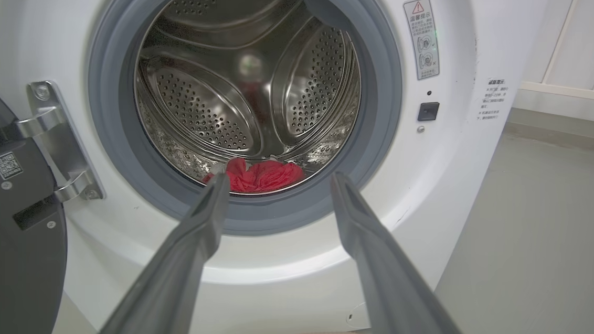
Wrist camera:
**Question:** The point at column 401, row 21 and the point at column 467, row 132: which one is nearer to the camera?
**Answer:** point at column 401, row 21

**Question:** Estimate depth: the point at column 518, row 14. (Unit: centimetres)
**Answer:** 25.1

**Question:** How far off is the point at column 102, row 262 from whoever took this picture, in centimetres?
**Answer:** 34.0

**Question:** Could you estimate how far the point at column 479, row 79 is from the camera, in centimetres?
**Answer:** 28.0

